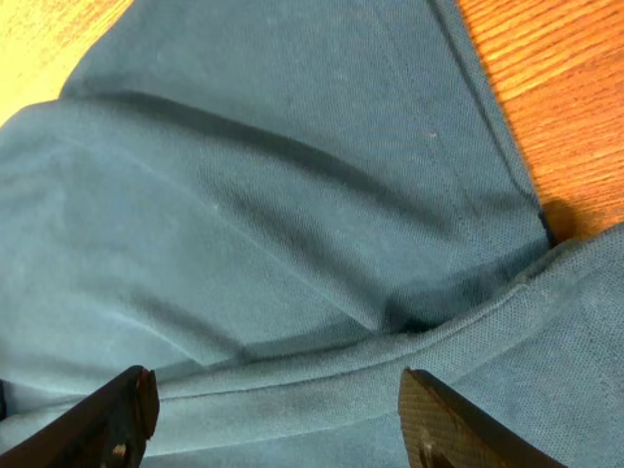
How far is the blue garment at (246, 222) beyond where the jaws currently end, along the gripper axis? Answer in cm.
The along-axis distance from the fingertips to the blue garment at (246, 222) works out to 13.5 cm.
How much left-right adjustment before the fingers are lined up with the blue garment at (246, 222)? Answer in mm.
The horizontal offset in the image from the tool tip to the blue garment at (246, 222) is 18 mm to the left.
